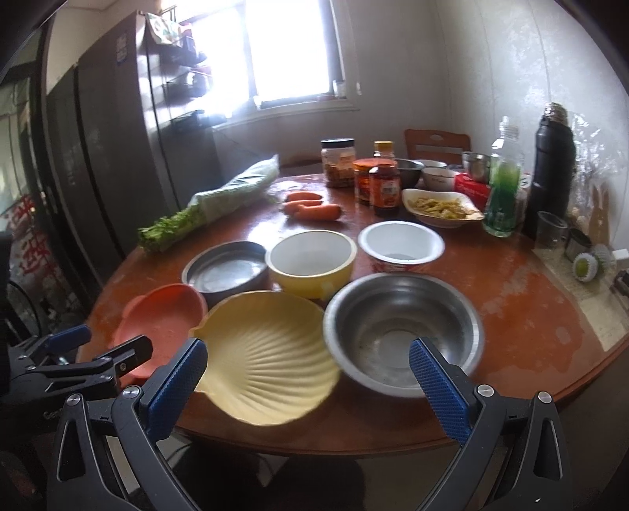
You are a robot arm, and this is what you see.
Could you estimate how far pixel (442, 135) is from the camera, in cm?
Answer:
Seen from the camera, pixel (442, 135) lies at a depth of 107.0 centimetres.
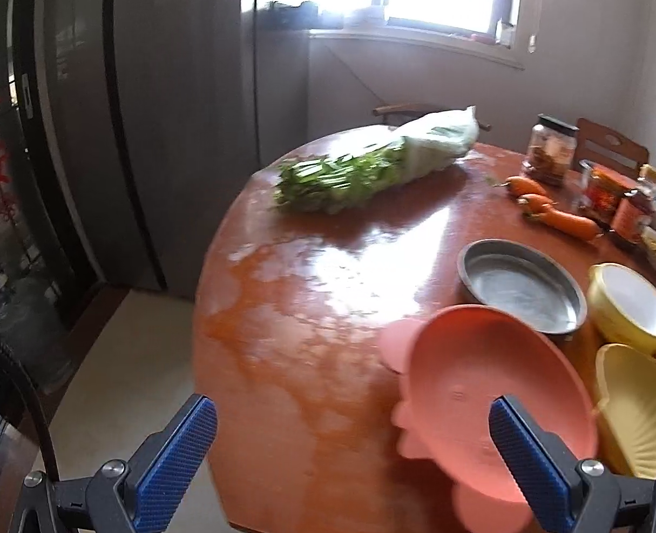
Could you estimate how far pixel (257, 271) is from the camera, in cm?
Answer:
Seen from the camera, pixel (257, 271) lies at a depth of 30.6 centimetres.
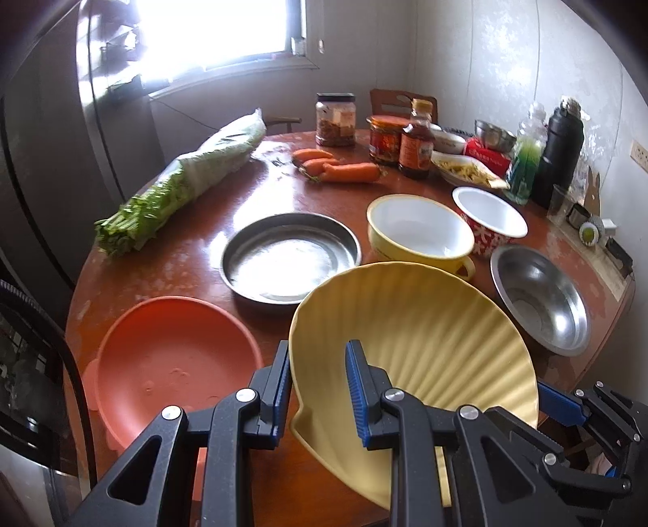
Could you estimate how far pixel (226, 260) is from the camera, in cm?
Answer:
Seen from the camera, pixel (226, 260) lies at a depth of 23.4 centimetres.
